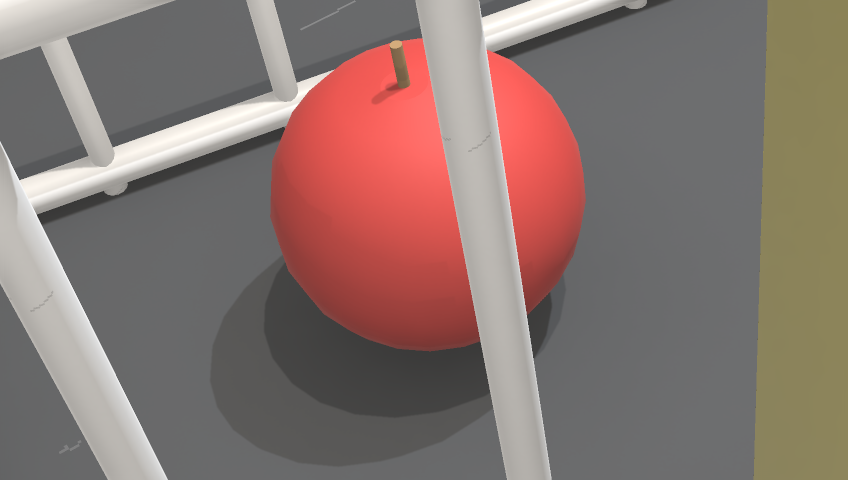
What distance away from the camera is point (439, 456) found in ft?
0.97

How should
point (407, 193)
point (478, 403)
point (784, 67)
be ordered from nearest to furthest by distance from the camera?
point (784, 67) < point (407, 193) < point (478, 403)

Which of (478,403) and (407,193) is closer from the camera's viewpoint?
(407,193)

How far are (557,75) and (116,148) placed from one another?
0.12 m

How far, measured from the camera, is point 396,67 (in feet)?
0.91

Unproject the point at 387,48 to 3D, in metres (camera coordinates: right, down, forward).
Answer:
(-0.008, -0.040, 0.297)

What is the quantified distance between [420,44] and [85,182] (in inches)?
4.32

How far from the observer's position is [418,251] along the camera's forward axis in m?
0.27

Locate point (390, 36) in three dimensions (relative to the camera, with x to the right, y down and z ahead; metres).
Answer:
(-0.009, -0.057, 0.396)

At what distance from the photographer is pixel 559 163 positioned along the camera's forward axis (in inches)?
11.23

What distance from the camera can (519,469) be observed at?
0.20 meters

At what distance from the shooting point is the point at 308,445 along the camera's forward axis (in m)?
0.30

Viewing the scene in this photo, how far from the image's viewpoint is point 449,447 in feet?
0.97

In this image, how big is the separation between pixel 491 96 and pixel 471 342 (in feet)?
0.49

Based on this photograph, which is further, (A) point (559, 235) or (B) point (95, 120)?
(B) point (95, 120)

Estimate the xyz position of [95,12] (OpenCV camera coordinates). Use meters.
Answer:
(-0.029, -0.020, 0.126)

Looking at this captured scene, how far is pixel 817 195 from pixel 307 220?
14.6 centimetres

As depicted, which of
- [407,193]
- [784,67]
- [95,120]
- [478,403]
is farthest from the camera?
[95,120]

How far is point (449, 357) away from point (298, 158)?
0.06 metres

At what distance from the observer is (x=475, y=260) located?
16.9 cm

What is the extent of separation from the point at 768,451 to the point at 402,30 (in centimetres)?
22.1

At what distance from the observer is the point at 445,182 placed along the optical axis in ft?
0.89
